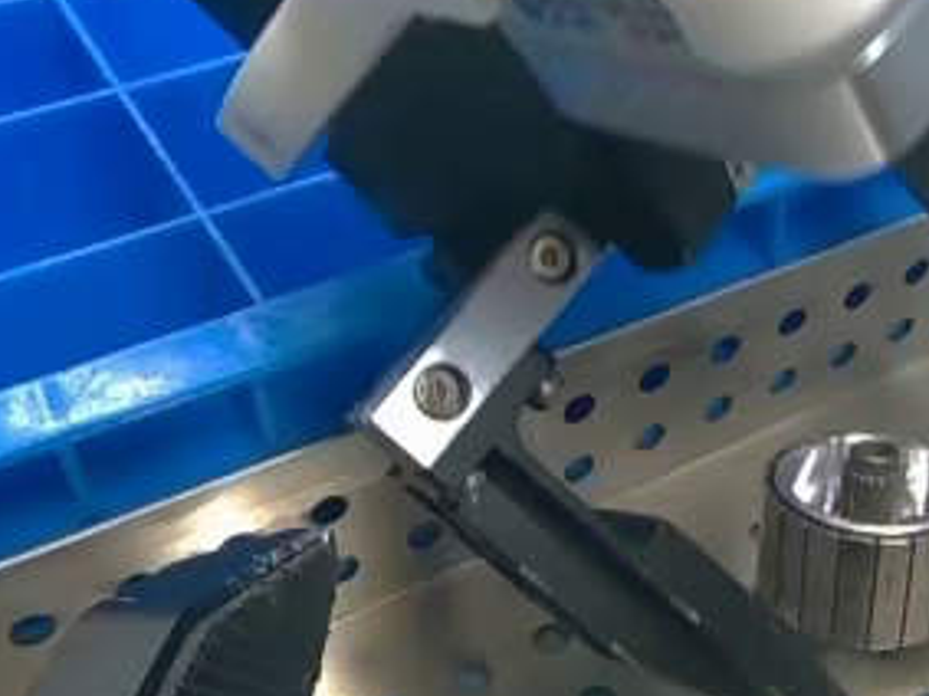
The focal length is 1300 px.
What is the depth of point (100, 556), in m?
0.186
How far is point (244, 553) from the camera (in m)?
0.091
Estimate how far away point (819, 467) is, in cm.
21.9
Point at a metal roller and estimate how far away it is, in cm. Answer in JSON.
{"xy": [874, 513], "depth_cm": 21.3}
